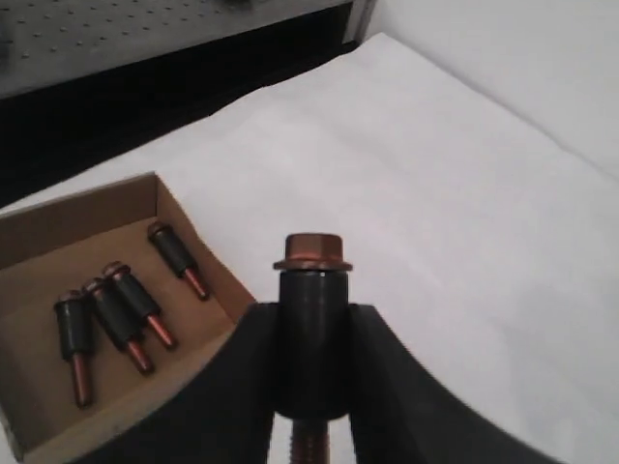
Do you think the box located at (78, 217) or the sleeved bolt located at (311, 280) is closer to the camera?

The sleeved bolt

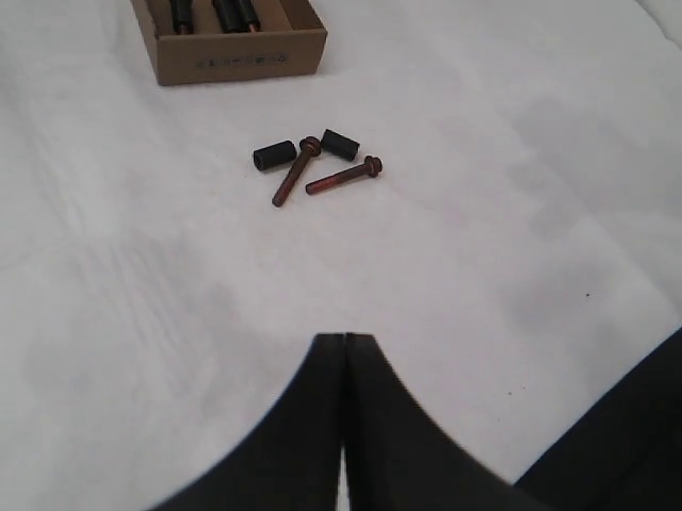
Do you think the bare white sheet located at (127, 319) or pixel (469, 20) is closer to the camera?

The bare white sheet located at (127, 319)

